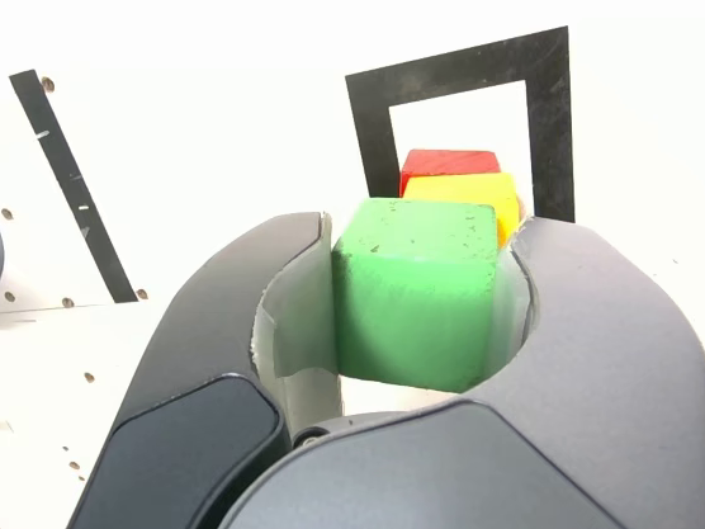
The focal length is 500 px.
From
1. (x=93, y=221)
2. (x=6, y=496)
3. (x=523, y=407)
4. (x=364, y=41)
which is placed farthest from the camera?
(x=6, y=496)

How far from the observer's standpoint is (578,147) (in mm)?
230

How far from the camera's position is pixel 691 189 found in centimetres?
22.8

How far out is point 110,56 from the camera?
0.830 feet

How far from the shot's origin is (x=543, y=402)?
0.06 meters

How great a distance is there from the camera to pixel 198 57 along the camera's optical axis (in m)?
0.24

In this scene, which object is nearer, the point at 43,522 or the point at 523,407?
the point at 523,407

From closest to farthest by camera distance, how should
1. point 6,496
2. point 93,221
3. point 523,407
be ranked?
point 523,407 < point 93,221 < point 6,496

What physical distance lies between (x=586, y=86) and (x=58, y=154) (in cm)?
28.6

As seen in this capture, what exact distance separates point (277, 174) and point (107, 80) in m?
0.10

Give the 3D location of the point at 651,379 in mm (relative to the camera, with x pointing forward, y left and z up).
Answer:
(65, -38, -15)

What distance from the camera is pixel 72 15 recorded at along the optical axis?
0.25m

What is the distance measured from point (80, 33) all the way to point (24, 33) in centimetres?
3.5

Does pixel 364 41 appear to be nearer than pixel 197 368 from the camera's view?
No

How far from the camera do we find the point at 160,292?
0.32 meters

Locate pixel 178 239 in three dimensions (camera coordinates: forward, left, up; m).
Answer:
(0.296, 0.106, 0.015)

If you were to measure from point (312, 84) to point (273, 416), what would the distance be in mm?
203

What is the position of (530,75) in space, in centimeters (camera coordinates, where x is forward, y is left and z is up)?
(22.0, -7.8, 8.3)

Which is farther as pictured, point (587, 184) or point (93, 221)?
point (93, 221)

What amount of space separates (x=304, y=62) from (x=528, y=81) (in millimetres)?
103

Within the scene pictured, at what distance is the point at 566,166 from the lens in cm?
23.4

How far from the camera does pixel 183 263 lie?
0.997ft

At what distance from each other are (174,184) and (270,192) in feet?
0.19
